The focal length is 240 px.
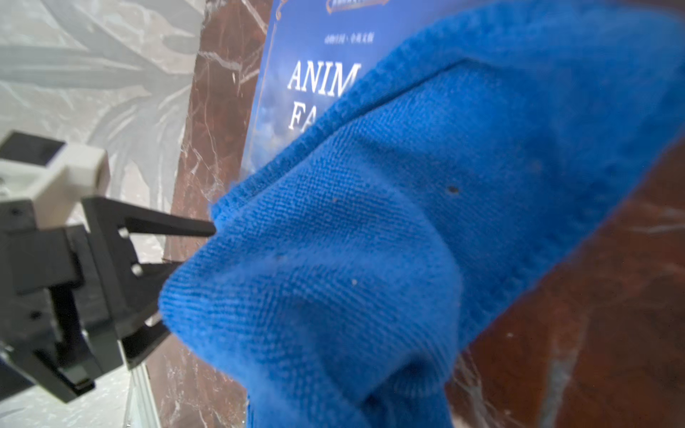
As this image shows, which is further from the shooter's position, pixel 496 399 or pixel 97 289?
pixel 97 289

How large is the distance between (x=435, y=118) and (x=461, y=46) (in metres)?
0.019

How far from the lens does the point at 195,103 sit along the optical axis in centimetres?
27.9

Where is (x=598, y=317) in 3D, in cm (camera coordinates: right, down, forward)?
(7.0, 2.6, 6.4)

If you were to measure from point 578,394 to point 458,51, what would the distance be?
95 mm

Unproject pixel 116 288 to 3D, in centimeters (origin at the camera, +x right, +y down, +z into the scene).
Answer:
(-10.2, 3.2, 11.1)

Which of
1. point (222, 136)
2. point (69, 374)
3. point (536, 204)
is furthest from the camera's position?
point (222, 136)

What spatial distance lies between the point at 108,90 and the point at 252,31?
0.729 feet

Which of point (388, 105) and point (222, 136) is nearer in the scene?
point (388, 105)

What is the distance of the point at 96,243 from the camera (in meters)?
0.116

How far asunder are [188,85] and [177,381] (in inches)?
13.55

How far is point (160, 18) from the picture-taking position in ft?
0.890

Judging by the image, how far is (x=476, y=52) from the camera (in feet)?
0.220

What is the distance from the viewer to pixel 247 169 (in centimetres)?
18.4

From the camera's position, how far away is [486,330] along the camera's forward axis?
81 millimetres

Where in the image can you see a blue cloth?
(370, 222)

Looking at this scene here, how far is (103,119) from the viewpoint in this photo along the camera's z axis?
0.290 metres

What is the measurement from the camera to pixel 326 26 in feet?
0.391
